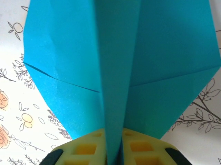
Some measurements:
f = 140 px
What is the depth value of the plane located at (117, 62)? 7.5 centimeters
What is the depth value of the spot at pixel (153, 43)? 7.0 centimeters
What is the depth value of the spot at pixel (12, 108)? 10.1 centimeters
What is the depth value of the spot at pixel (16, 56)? 8.5 centimeters
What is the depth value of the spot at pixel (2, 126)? 10.9 centimeters
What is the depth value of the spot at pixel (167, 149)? 6.1 centimeters
